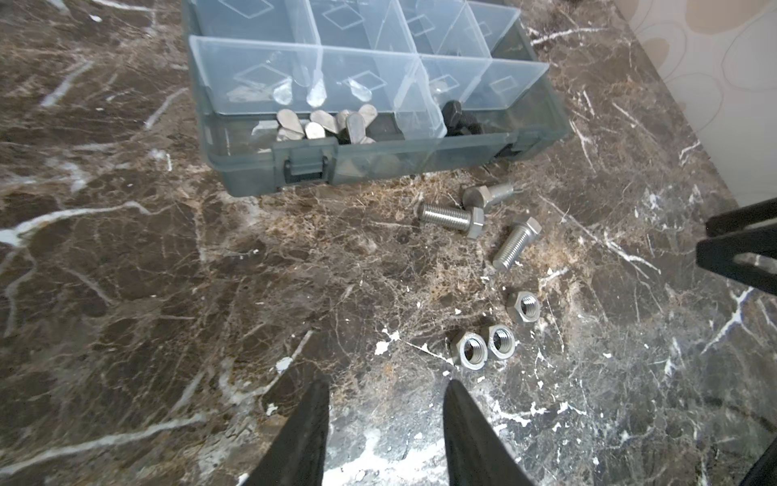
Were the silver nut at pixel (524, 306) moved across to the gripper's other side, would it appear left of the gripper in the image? yes
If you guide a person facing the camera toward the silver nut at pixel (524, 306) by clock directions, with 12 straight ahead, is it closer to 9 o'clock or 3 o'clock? 9 o'clock
